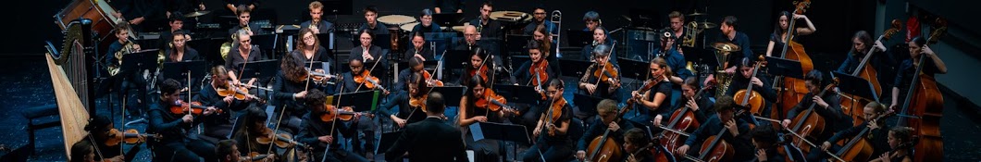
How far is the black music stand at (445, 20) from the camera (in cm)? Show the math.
Opposite edges: (432, 18), (463, 17)
Physical span ≈ 34.5 cm
Span in the image = √((463 - 432)² + (18 - 17)²) = 31 px
Focal length ≈ 1230 px
Depth = focal length × physical span / span in the image = 1230 × 34.5 / 31 = 1368.9 cm
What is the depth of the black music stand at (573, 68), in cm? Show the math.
Opposite edges: (557, 61), (592, 63)
Physical span ≈ 32.4 cm
Span in the image = √((592 - 557)² + (63 - 61)²) = 35 px
Depth = focal length × physical span / span in the image = 1230 × 32.4 / 35 = 1138.6 cm
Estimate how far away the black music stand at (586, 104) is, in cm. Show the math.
Opposite edges: (573, 94), (602, 100)
Physical span ≈ 23.7 cm
Span in the image = √((602 - 573)² + (100 - 94)²) = 30 px
Depth = focal length × physical span / span in the image = 1230 × 23.7 / 30 = 971.7 cm
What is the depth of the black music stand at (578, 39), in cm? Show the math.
Opposite edges: (561, 37), (593, 38)
Physical span ≈ 33.6 cm
Span in the image = √((593 - 561)² + (38 - 37)²) = 32 px
Depth = focal length × physical span / span in the image = 1230 × 33.6 / 32 = 1291.5 cm
